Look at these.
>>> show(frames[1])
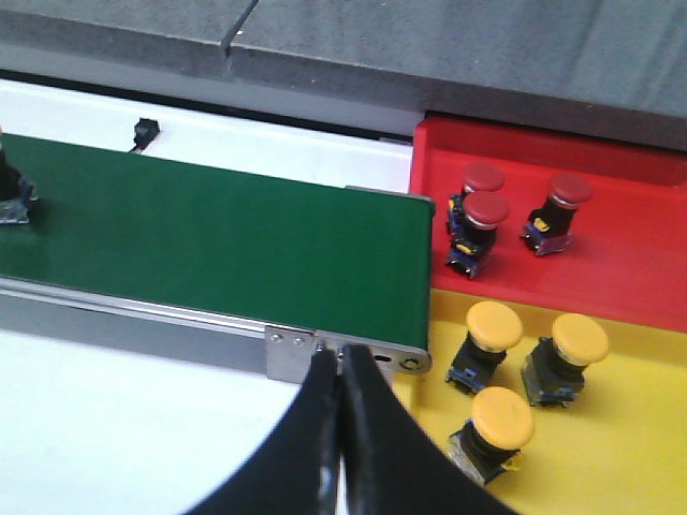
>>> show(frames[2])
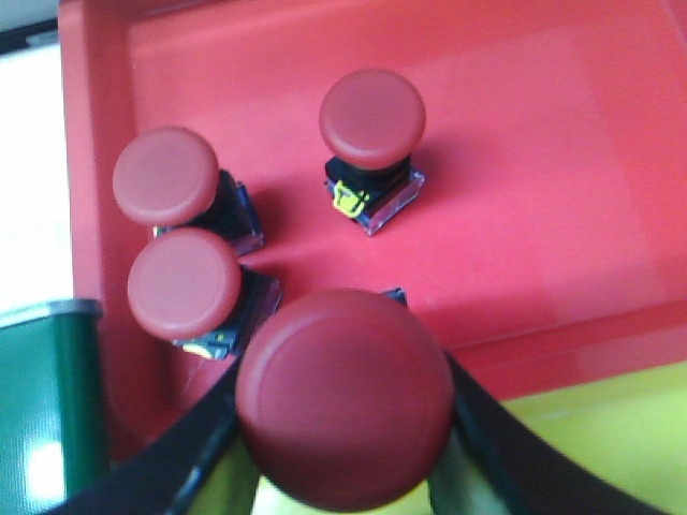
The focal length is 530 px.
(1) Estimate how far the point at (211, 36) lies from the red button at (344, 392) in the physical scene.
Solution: About 26.4 cm
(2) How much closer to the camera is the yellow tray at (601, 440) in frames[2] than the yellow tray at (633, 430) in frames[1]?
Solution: 17.3 cm
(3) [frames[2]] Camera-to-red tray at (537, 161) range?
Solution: About 26.0 cm
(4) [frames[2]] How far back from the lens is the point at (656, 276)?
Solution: About 24.0 cm
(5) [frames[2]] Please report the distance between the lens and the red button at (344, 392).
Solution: About 8.4 cm
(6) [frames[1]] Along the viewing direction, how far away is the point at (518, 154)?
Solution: About 60.3 cm
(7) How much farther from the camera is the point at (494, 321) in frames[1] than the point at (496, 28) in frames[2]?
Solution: 7.9 cm
